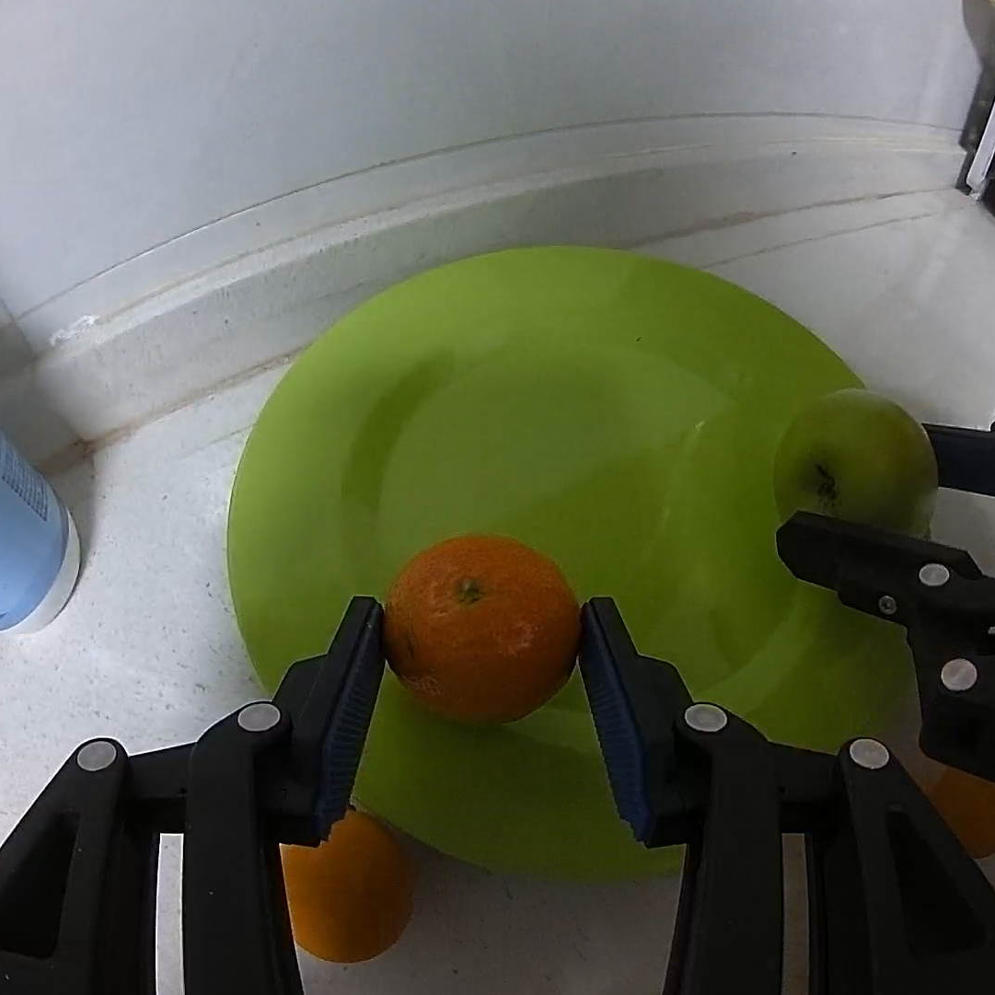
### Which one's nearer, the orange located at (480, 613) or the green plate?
orange

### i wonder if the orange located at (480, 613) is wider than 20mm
yes

